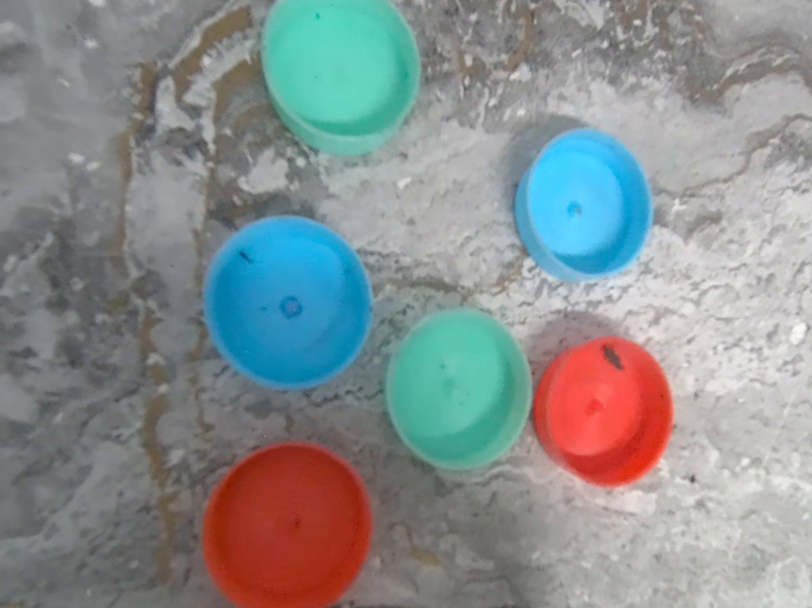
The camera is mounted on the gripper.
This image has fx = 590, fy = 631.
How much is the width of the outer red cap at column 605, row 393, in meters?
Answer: 0.028 metres
